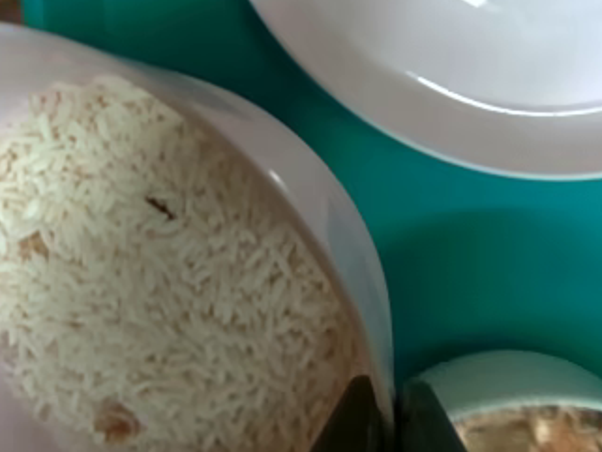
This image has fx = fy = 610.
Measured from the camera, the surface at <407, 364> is 20.0 cm away.
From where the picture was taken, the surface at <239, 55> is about 17.5 cm away.
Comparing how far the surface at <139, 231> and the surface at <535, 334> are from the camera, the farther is the surface at <535, 334>.
